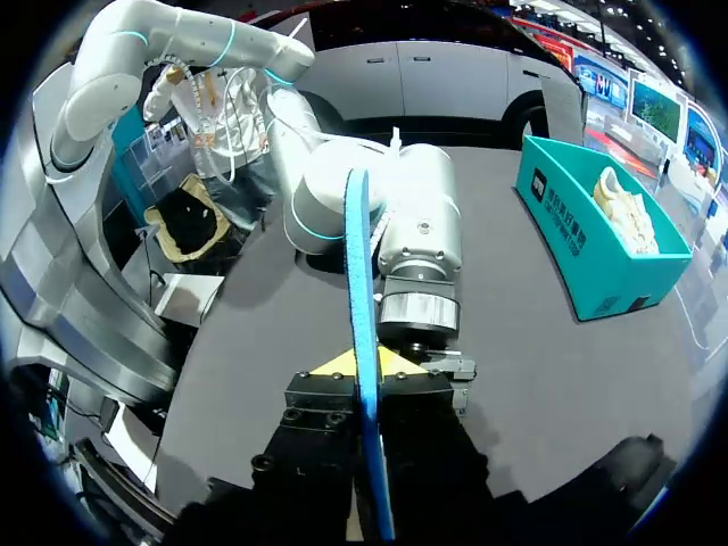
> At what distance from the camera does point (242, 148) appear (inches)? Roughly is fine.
About 34 inches.
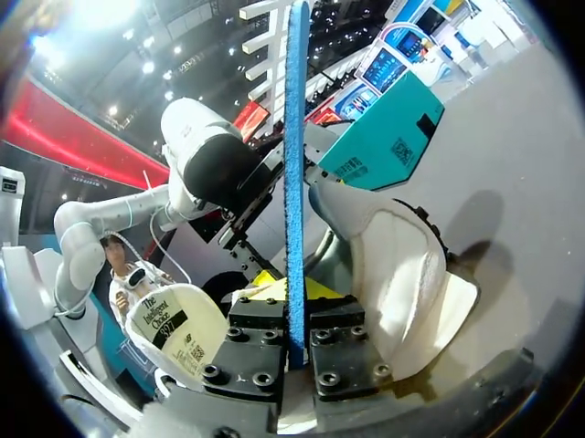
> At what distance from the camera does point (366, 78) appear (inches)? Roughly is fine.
About 231 inches.
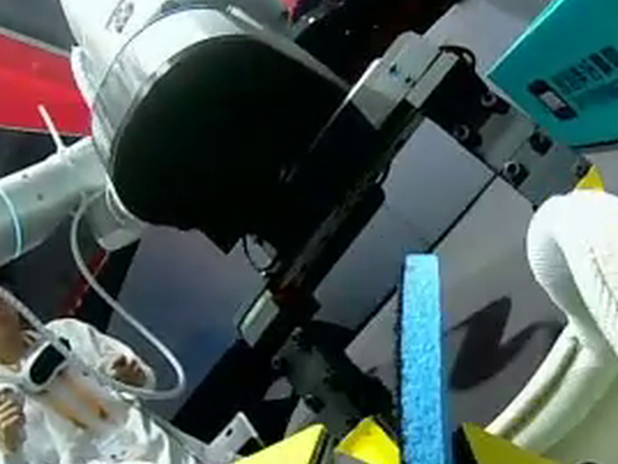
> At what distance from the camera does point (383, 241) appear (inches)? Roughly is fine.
About 101 inches.
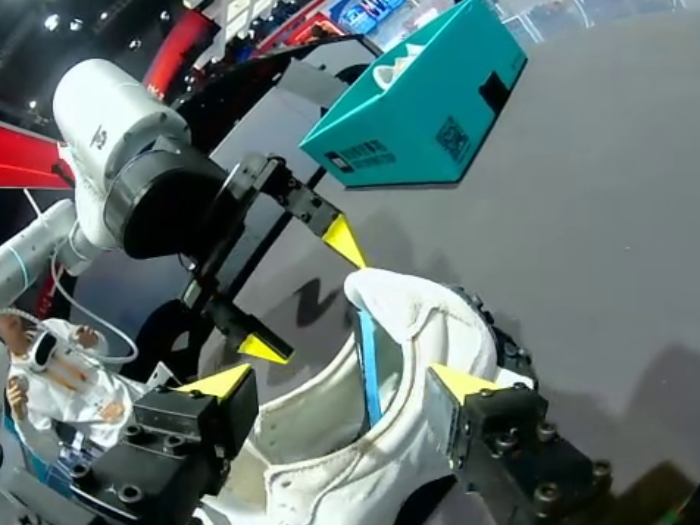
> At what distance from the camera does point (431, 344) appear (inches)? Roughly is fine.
About 5 inches.
